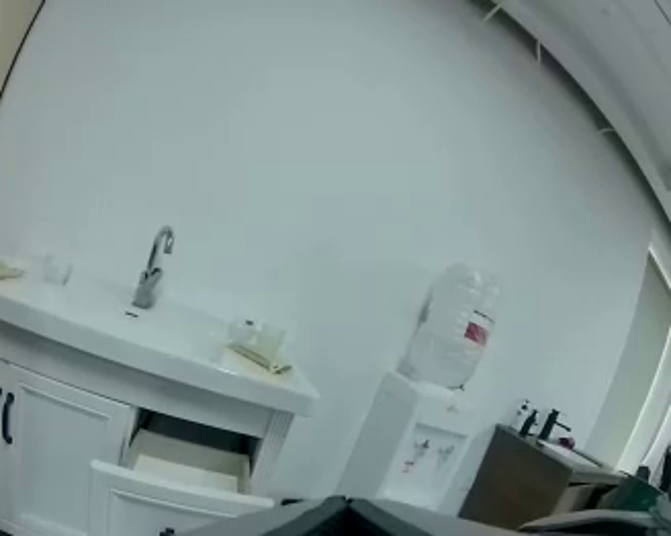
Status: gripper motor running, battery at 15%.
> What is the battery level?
15%
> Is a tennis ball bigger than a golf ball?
Yes, a tennis ball is bigger than a golf ball.
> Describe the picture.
A tilted view of a white-walled room shows a white sink cabinet with an open drawer, a water dispenser with a large bottle, and a brown cabinet with a black faucet.
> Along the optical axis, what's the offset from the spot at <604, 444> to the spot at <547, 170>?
-22.7 centimeters.
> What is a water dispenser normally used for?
It is used to serve drinking water.
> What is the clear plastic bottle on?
The white water dispenser.
